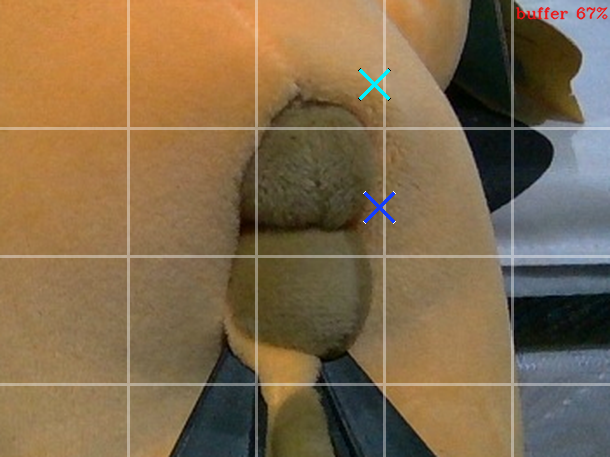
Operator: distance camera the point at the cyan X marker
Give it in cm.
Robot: 8.4
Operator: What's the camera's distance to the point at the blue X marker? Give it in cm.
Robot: 9.0
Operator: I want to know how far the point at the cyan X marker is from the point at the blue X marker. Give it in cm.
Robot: 1.6
